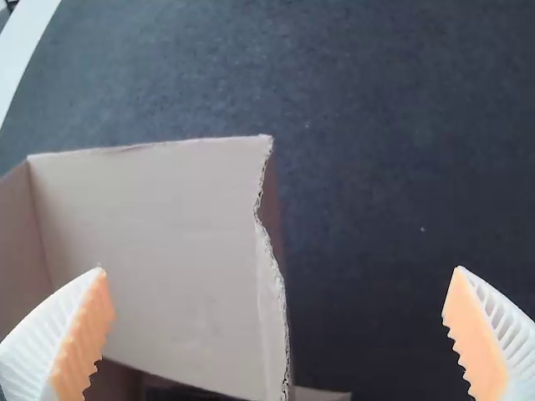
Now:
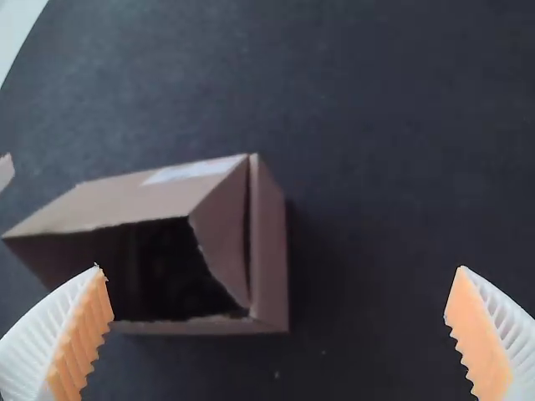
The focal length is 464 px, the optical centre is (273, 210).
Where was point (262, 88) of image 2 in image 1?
[332, 198]
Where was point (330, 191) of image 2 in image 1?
[418, 388]
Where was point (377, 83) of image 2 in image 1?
[503, 209]
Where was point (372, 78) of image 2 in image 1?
[497, 198]
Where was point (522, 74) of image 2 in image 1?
out of view
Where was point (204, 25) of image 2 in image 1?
[246, 70]
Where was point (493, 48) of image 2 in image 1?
out of view
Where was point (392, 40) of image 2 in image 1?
[526, 129]
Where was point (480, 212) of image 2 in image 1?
out of view
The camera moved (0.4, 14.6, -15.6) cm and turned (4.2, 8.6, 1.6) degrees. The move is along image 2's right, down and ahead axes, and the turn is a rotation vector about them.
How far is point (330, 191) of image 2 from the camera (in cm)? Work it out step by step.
Same point in image 1: (418, 388)
Lens distortion: too large to triangulate
Estimated depth ≈ 41.6 cm
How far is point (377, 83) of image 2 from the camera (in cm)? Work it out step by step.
Same point in image 1: (503, 209)
Lens distortion: too large to triangulate
Estimated depth ≈ 44.4 cm
